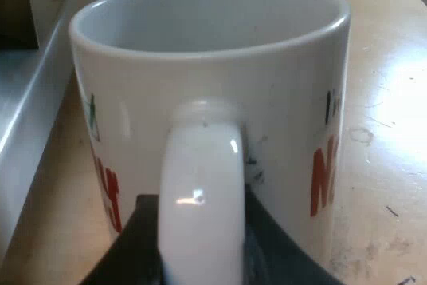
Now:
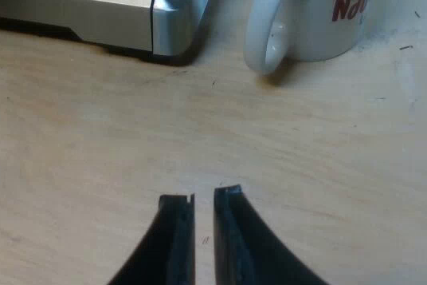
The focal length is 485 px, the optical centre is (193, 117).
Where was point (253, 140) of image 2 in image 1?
out of view
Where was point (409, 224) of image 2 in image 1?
out of view
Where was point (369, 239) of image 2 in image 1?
out of view
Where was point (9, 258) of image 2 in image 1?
out of view
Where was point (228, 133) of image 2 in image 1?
out of view
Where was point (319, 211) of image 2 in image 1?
out of view
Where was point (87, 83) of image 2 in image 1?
out of view
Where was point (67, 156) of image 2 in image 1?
out of view
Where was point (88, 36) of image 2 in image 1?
out of view
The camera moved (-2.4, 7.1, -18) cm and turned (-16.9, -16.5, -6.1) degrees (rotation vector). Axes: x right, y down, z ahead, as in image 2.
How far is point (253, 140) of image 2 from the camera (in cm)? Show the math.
Same point in image 1: out of view, so can't triangulate
Depth by eye: about 31.7 cm
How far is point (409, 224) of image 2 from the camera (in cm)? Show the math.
Same point in image 1: out of view, so can't triangulate
Depth by eye: about 27.7 cm
